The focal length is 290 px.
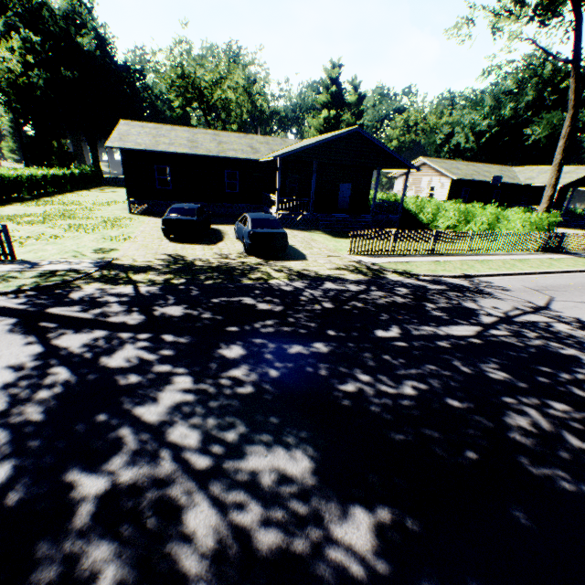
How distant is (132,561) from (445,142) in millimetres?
69004

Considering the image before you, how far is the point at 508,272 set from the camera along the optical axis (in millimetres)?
12930

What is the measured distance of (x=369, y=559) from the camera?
112 inches

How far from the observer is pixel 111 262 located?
1076 centimetres

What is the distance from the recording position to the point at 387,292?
9844 mm

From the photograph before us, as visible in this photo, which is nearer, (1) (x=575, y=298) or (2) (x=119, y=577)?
(2) (x=119, y=577)

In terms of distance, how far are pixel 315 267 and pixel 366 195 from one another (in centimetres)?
1815

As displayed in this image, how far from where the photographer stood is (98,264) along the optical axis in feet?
33.7

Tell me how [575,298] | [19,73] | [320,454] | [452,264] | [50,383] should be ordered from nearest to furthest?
[320,454], [50,383], [575,298], [452,264], [19,73]

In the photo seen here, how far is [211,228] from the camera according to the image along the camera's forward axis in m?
18.6

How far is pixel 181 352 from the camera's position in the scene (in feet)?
19.1

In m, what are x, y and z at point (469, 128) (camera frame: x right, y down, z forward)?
(31.39, -29.12, 51.91)

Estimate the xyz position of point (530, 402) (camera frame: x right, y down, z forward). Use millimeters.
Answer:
(4185, 1936, 5141)

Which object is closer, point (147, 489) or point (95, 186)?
point (147, 489)

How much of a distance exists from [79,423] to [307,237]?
50.9 feet

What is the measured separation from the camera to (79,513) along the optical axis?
305 centimetres

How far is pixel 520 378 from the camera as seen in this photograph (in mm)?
5773

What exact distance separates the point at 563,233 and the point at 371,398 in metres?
21.2

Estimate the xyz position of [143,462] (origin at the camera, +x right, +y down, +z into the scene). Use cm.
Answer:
(-184, 210, 363)

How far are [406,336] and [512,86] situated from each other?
66.3m

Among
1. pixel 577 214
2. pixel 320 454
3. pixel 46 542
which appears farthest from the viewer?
pixel 577 214

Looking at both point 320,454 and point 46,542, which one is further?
point 320,454

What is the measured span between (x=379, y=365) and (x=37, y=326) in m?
7.35
